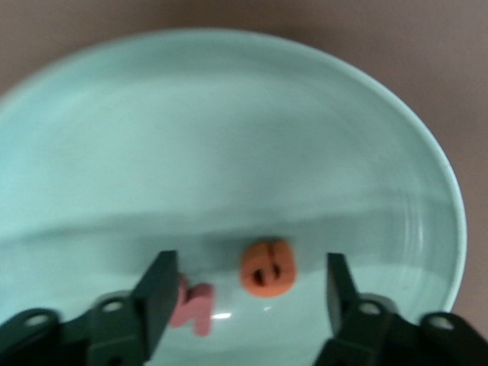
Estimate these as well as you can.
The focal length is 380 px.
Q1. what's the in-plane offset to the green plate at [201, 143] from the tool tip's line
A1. left: 20 mm, then up: 57 mm

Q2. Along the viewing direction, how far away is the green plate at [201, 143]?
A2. 150 mm

